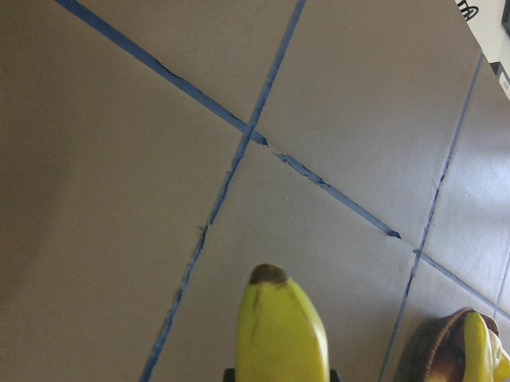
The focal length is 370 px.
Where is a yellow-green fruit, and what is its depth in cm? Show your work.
Location: (282, 344)
Endpoints: (238, 323), (321, 323)
Size in the image = 321 - 238 = 83 px
Physical size ≈ 2.8 cm
Distance from the camera = focal length × physical size / size in the image = 370 × 2.8 / 83 = 12.5 cm
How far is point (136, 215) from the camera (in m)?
0.319
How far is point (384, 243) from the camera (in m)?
0.551
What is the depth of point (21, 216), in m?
0.268
